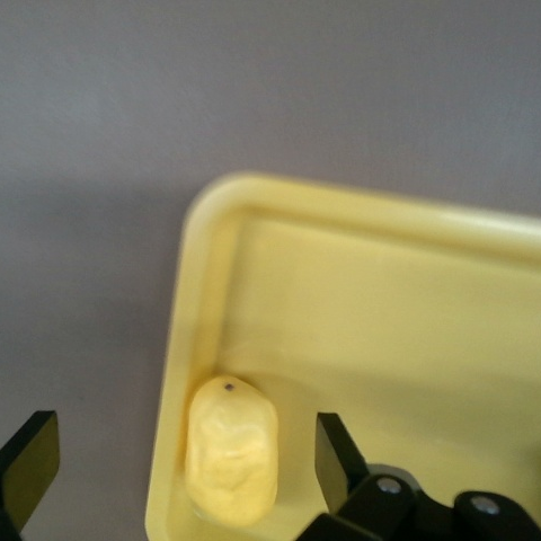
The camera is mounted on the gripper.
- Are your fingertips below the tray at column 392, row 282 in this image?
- Yes.
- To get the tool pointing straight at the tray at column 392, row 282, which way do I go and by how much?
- 0.114 meters to the right and 0.050 meters up.
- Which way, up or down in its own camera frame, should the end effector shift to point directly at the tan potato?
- Looks like down.
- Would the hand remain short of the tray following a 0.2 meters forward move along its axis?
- no
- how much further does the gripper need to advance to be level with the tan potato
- Approx. 0.086 meters.
